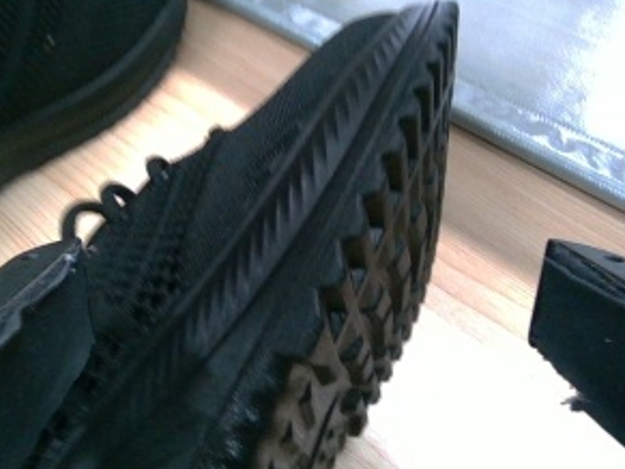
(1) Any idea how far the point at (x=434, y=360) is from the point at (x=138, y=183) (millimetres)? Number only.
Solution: 149
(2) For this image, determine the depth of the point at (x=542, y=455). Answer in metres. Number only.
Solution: 0.165
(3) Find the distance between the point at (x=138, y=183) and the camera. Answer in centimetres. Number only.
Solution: 21.3
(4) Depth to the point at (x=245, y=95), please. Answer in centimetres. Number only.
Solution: 24.4
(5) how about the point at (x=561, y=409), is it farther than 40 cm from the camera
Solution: no
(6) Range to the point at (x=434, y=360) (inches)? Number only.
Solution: 7.0
